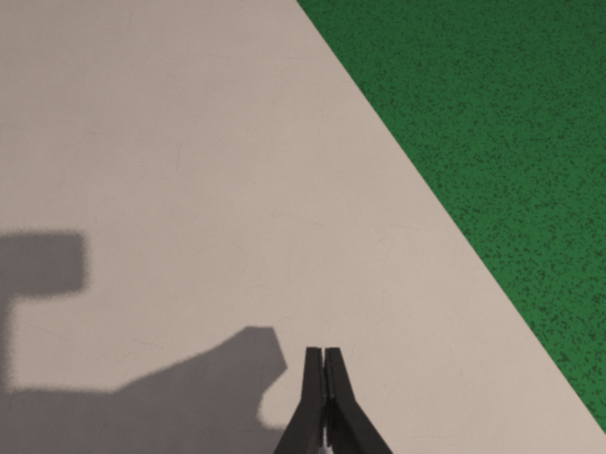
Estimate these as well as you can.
the spot at (492, 255) z distance from camera (centimetres):
97.0
the spot at (492, 255) ↔ the spot at (184, 87) distance (centimetres):
101.6
camera proximity the spot at (21, 201) vs the spot at (387, 273):
spot at (387, 273)
Euclidean the spot at (387, 273)–the spot at (82, 105) (centimetres):
25.0
